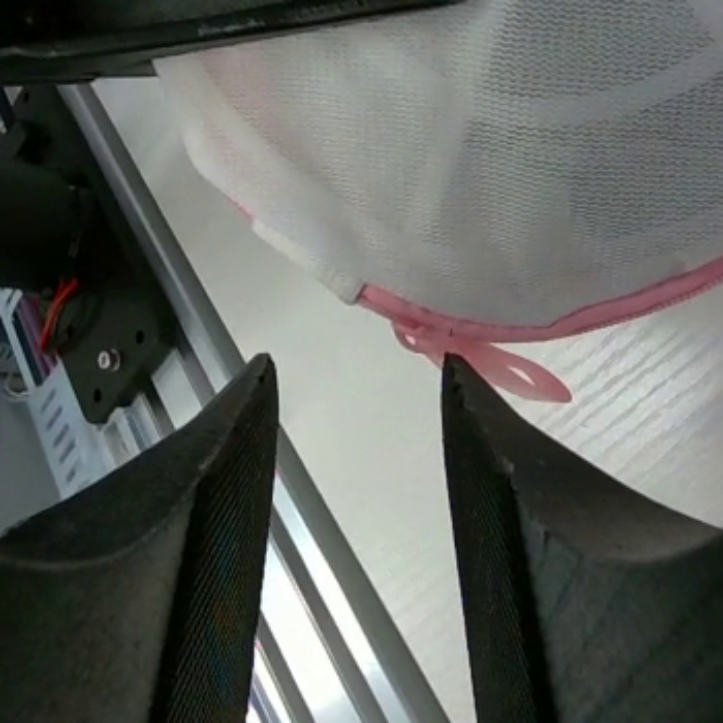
The bag at pixel (643, 36): still ahead of the fingertips after they advance 50 mm in the direction they face? (yes/no)
Don't guess: give "null" if it isn't shown.
no
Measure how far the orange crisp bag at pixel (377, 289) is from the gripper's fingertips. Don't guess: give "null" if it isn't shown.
null
